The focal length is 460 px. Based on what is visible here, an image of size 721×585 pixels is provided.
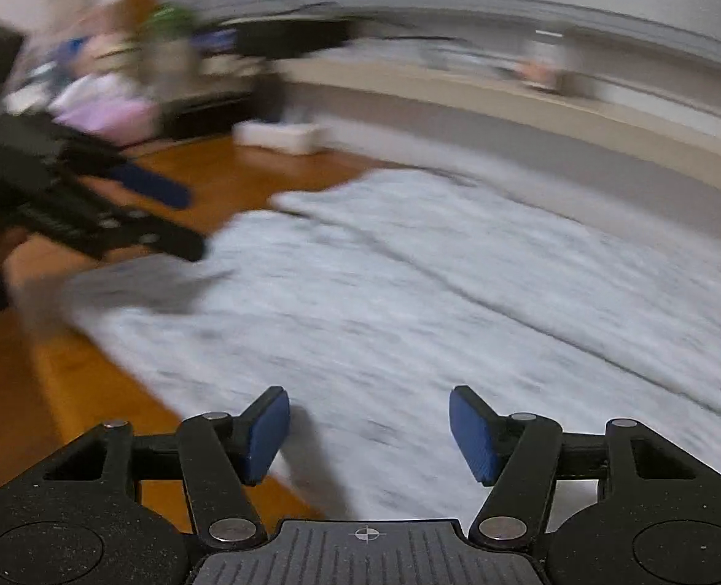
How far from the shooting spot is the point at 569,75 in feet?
1.233

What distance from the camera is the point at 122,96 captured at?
570 millimetres

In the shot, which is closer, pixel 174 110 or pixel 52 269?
pixel 52 269

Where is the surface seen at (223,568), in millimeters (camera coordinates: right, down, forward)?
(-16, 33, 45)

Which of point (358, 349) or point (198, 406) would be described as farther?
point (358, 349)

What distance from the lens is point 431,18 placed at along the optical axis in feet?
1.580

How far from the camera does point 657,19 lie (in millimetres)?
305

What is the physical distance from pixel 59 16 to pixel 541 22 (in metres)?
1.479

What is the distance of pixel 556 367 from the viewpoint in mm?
210

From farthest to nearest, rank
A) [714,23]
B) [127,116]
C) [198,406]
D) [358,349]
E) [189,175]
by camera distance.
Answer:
[127,116] > [189,175] > [714,23] > [358,349] > [198,406]

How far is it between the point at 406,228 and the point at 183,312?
17.4cm

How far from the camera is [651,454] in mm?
76

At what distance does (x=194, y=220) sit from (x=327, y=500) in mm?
280

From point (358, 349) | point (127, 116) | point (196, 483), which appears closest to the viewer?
point (196, 483)

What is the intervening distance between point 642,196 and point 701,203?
5.6cm

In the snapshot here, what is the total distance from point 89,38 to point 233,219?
752mm

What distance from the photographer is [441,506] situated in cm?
14.9

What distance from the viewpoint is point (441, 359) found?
0.215 metres

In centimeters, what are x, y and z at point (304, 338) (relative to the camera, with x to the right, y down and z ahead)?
(-2.8, 2.3, 22.6)

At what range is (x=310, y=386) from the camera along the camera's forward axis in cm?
20.0

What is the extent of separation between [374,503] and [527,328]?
0.438 feet

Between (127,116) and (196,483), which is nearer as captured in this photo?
(196,483)

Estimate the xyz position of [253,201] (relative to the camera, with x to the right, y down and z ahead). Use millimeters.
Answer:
(-96, -82, 398)
